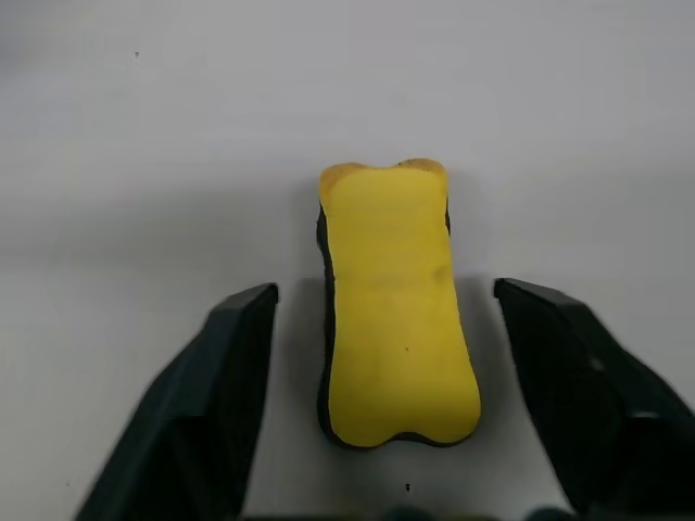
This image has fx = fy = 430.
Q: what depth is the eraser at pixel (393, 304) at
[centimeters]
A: about 9.9 cm
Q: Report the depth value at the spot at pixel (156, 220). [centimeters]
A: about 13.1 cm
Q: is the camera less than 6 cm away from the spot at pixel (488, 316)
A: no
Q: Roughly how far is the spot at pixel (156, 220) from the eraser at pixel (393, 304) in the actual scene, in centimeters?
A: about 7.9 cm
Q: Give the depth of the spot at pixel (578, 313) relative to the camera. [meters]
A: about 0.076 m
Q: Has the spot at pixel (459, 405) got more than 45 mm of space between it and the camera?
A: yes
